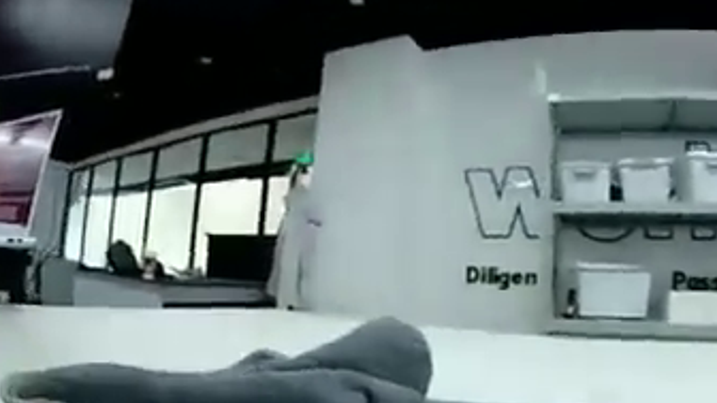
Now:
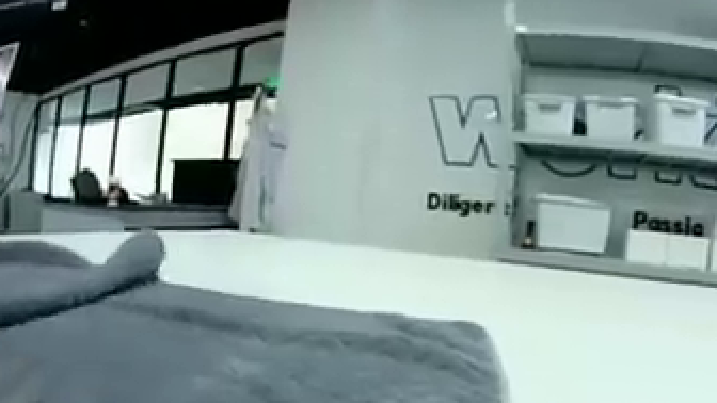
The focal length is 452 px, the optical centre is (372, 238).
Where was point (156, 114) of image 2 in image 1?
[189, 187]
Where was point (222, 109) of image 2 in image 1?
[256, 185]
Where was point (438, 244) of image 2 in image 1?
[478, 318]
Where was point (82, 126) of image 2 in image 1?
[114, 197]
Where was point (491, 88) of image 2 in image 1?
[525, 158]
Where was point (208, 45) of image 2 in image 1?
[240, 121]
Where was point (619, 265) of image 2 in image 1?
[665, 328]
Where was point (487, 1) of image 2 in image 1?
[517, 70]
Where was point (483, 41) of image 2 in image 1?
[514, 110]
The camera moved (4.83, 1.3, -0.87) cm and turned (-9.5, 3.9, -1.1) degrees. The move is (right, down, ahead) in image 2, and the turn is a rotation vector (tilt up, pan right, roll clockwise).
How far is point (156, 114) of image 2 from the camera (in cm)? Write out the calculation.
Same point in image 1: (189, 187)
Lens distortion: too large to triangulate
Depth by eye ≈ 456.3 cm
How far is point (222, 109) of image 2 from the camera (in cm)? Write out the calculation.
Same point in image 1: (256, 185)
Lens distortion: too large to triangulate
Depth by eye ≈ 418.9 cm
